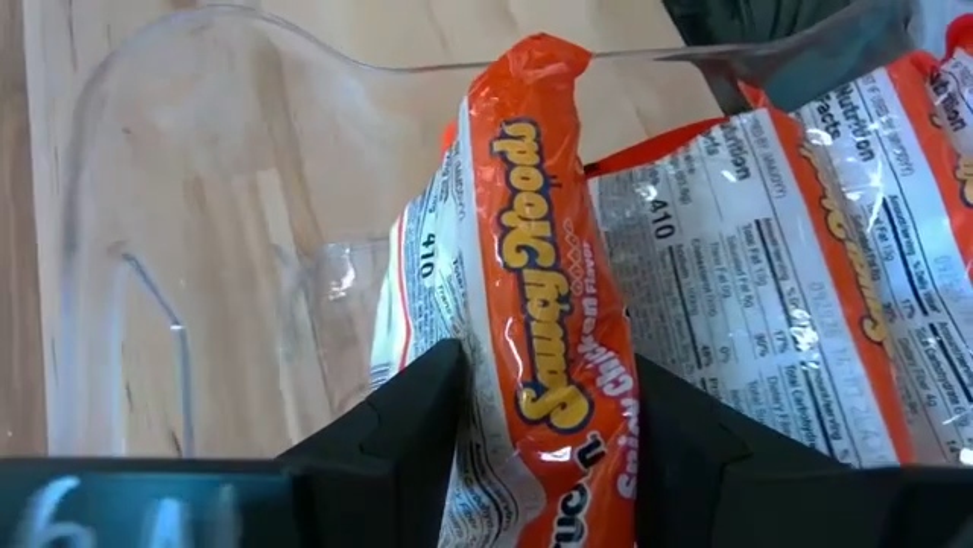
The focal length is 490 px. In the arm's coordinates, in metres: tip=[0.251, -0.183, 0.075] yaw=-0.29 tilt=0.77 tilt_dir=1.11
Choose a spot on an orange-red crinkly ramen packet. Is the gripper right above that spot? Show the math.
Orange-red crinkly ramen packet: at (541, 329)
Where the gripper would land: (535, 364)
Offset right in the picture ≈ -0.008 m
Offset up in the picture ≈ -0.002 m
Picture right, in the arm's axes = (cos(yaw), sin(yaw)) = (cos(-0.29), sin(-0.29)) = (0.958, -0.286)
Picture up, in the arm's axes = (-sin(yaw), cos(yaw)) = (0.286, 0.958)
Move = offset right × picture right + offset up × picture up = -0.008 × (0.958, -0.286) + (-0.002) × (0.286, 0.958) = (-0.008, 0.000) m
Goal = tip + move = (0.251, -0.183) + (-0.008, 0.000) = (0.243, -0.183) m
Distance to move = √((-0.008)² + 0.000²) = 0.008 m
Lined up (within 0.02 m)? 0.008 < 0.02, so yes
